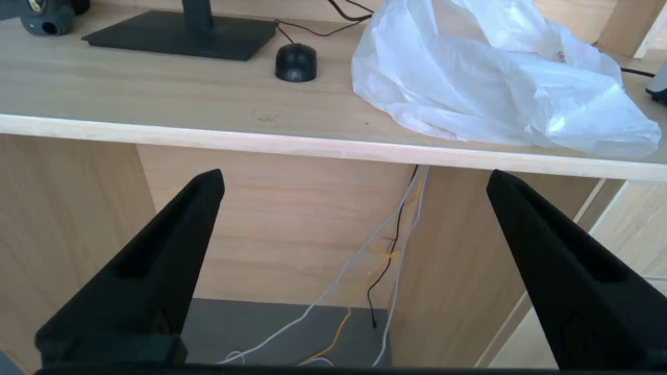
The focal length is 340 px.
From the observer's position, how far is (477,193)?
57.7cm

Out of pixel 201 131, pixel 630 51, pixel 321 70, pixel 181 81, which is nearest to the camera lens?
pixel 201 131

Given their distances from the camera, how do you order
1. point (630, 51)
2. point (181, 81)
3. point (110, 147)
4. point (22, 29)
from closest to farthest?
point (181, 81)
point (22, 29)
point (630, 51)
point (110, 147)

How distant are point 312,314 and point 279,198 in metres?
0.455

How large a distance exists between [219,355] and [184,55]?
0.913 meters

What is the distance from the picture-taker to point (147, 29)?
19.94 inches

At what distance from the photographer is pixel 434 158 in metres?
0.305

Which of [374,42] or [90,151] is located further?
[90,151]

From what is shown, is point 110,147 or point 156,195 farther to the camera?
point 156,195

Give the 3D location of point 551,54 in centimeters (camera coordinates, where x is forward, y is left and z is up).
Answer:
(39.0, -26.7, 16.5)

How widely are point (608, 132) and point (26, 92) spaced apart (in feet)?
1.684

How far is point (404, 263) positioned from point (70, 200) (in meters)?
0.806

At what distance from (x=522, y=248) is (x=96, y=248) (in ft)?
2.846

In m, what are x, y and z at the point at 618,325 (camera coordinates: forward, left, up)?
(0.067, -0.059, -0.026)

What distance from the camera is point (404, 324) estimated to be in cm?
93.8

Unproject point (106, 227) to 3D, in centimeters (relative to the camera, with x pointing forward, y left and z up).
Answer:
(77.2, 49.9, -7.5)

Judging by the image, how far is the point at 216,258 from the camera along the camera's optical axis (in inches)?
41.87

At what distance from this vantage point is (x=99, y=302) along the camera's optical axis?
0.224ft

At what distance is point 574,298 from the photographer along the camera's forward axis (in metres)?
0.079

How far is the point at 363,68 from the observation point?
0.359 m

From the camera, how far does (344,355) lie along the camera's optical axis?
1.054 meters

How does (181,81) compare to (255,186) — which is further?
(255,186)

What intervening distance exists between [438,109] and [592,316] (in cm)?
25.3
